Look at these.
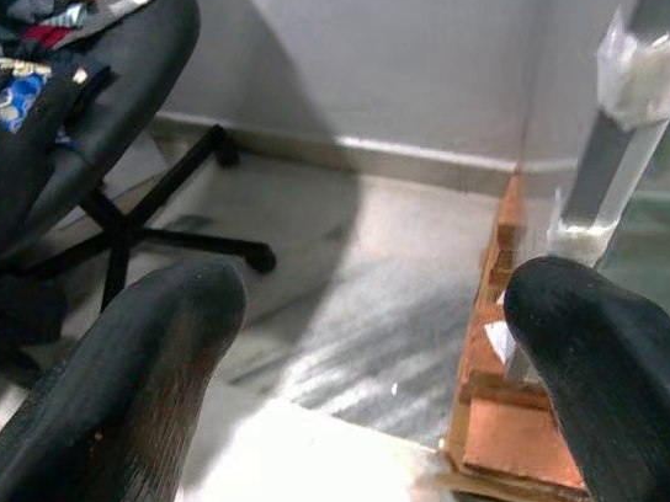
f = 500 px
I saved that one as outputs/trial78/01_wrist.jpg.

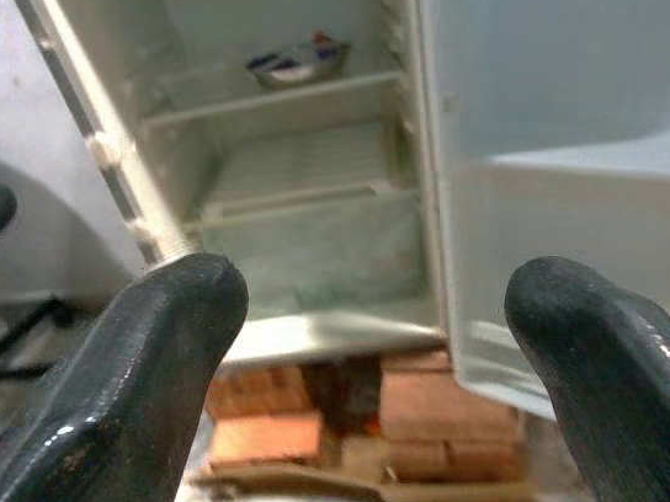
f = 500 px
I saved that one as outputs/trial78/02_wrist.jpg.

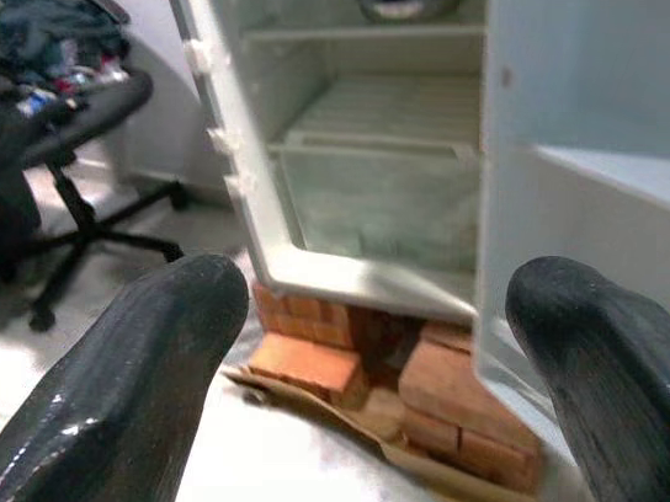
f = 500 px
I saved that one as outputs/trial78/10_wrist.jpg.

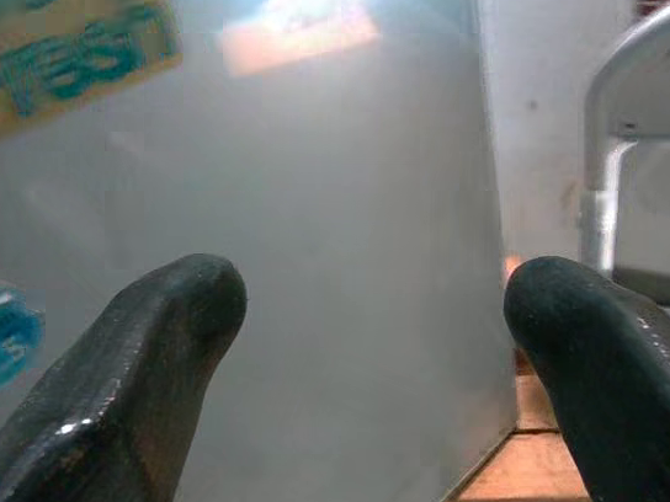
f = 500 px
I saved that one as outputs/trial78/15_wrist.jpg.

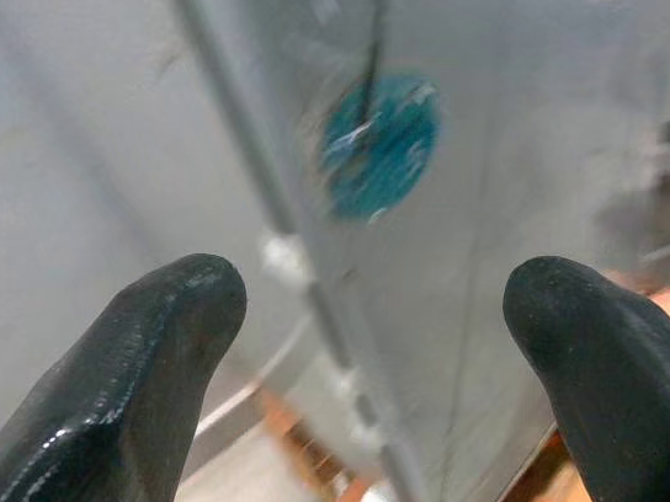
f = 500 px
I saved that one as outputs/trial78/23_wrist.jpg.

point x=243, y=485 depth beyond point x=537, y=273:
81.5cm
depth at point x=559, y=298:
8.5cm
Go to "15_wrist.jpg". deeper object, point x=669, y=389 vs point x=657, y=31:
Point x=657, y=31
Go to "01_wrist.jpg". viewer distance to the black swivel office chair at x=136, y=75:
60.8cm
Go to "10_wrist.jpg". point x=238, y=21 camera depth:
70.4cm
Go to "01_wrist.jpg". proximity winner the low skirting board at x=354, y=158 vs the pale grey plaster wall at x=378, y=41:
The pale grey plaster wall
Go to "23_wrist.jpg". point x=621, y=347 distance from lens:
6.8cm
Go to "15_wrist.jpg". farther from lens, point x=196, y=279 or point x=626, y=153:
Point x=626, y=153
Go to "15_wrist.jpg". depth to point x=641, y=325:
6.8cm
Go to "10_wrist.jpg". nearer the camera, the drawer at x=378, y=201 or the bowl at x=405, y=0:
The bowl
